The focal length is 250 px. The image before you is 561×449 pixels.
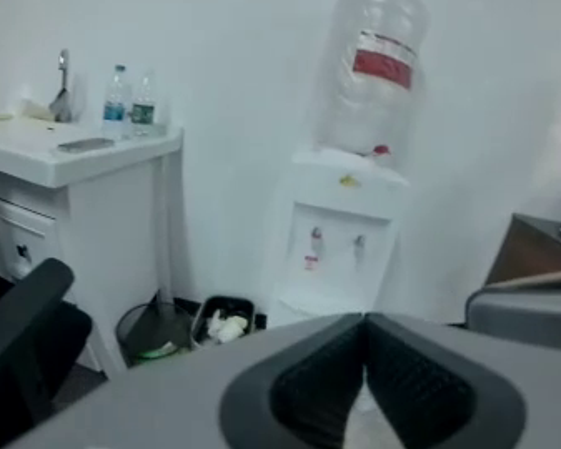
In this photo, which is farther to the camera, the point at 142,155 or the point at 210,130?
the point at 210,130

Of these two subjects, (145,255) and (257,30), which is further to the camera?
(145,255)

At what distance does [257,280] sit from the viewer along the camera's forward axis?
3.294 feet

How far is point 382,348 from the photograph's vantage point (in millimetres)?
92

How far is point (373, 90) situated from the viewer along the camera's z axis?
0.501 m

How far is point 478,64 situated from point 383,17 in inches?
18.41

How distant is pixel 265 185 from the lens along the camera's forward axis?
0.849 metres

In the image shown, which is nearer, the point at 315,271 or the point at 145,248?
the point at 315,271

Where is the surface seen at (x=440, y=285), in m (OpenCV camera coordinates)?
(0.672, 0.287, 0.939)

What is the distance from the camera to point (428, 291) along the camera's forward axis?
3.143ft

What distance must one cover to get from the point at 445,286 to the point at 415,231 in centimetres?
33.6

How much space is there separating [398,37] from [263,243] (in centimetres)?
77.6

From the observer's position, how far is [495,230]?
2.648ft

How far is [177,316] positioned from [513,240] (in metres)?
1.429

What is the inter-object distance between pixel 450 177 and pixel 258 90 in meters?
0.733

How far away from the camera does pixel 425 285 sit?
0.947 meters

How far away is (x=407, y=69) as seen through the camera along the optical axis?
1.560 feet

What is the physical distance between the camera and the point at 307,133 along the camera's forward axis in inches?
28.64

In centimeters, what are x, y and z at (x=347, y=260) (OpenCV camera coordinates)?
(17.4, 9.9, 65.8)

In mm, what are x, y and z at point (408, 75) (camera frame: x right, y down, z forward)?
(298, -366, 489)

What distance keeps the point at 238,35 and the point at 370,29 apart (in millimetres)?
435
